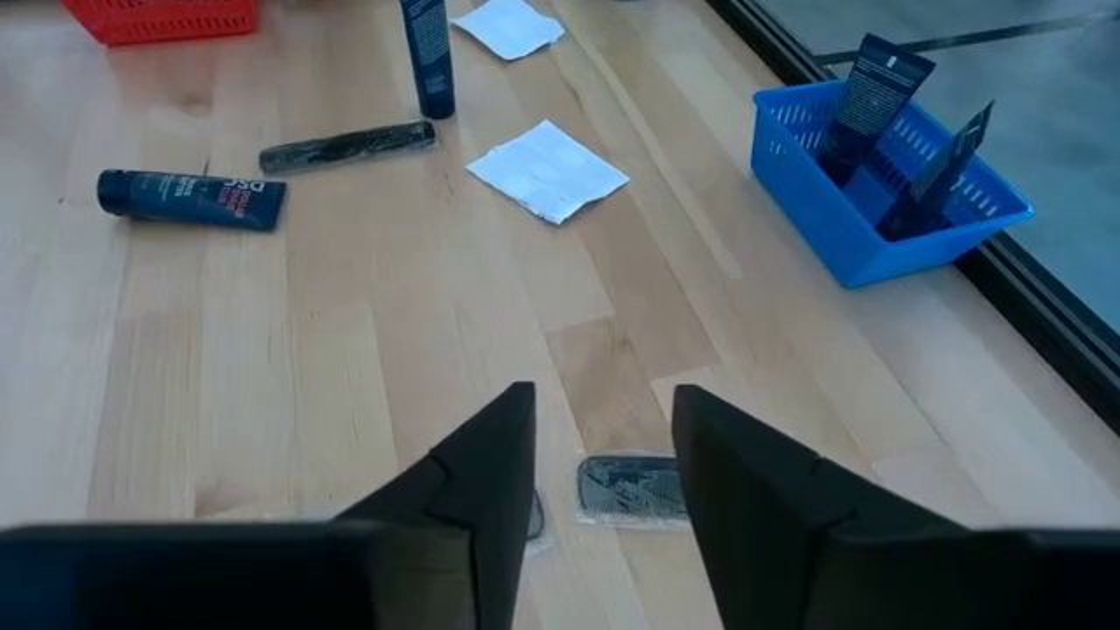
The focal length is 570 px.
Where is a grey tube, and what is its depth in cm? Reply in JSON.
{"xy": [193, 200], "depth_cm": 35.9}
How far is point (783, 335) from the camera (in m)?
0.344
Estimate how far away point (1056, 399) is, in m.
0.327
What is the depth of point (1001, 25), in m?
2.335
